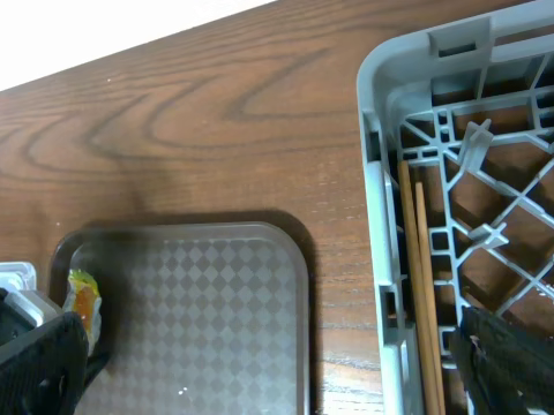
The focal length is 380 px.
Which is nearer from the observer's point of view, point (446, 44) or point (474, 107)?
point (446, 44)

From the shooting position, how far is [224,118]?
14.47 inches

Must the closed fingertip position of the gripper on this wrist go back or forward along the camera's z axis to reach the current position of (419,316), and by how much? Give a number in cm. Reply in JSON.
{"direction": "forward", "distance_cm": 16.1}

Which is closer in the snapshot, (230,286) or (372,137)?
(372,137)

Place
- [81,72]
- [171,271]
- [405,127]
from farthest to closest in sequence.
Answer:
[81,72] → [171,271] → [405,127]

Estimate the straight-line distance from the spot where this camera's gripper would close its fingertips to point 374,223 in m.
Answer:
0.123

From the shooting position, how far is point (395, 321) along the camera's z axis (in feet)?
0.673

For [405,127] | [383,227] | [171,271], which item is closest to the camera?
[383,227]

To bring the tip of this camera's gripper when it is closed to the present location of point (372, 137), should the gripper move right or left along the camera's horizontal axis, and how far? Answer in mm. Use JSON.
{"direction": "right", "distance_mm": 58}

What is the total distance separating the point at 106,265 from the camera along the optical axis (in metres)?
0.395

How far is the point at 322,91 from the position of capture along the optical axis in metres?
0.332

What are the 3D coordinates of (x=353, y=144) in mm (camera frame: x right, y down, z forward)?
(64, -52, 315)

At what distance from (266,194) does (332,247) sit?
77 mm

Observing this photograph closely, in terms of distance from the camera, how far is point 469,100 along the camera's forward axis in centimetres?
27.3

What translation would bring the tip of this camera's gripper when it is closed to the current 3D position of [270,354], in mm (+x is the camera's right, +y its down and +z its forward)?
(-2, 89, 219)

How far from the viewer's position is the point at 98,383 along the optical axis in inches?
14.88

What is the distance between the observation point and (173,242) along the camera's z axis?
0.366 meters

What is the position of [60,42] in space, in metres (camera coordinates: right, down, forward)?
(-0.248, -0.190, 0.417)

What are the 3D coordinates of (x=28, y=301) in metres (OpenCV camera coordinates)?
(-0.189, 0.071, 0.276)

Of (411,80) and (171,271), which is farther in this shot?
(171,271)

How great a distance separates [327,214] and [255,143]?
97 mm

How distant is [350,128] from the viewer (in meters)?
0.318

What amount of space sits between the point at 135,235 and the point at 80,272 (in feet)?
0.250

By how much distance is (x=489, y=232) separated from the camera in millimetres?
244

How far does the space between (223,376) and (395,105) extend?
0.861 feet

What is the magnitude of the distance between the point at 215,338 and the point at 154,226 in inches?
5.02

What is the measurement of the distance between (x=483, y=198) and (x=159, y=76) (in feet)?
1.108
